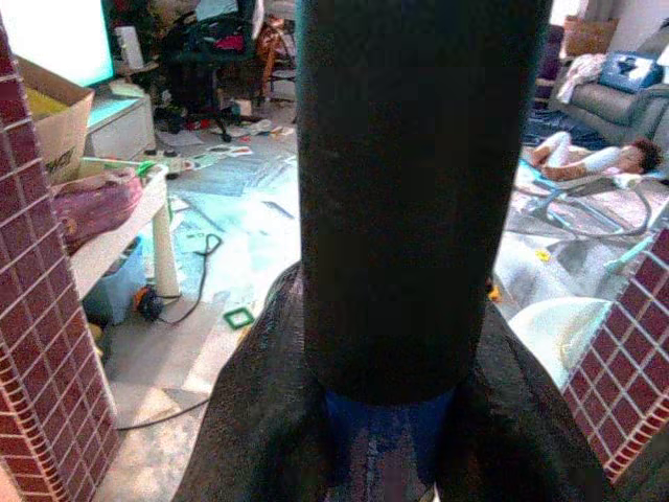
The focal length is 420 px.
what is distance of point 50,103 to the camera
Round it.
37 inches

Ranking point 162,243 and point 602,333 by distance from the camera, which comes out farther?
Point 162,243

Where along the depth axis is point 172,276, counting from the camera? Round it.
47 inches

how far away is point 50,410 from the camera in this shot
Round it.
24 inches

